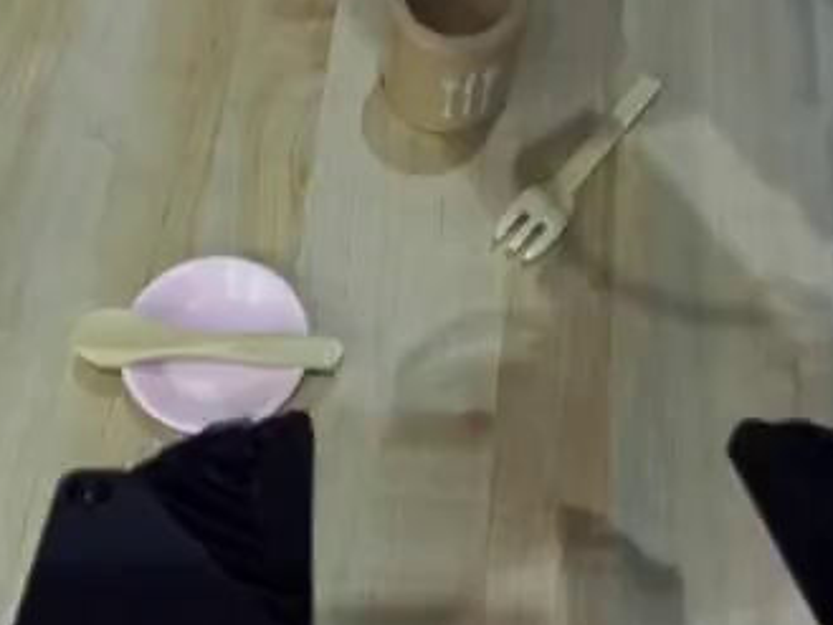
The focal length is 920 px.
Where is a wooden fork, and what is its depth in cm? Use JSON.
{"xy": [573, 170], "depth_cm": 41.2}
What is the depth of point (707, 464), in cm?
36.7
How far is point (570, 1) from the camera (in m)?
0.45
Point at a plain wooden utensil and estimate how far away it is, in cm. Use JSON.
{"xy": [211, 347], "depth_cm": 37.8}
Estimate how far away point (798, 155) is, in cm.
41.4
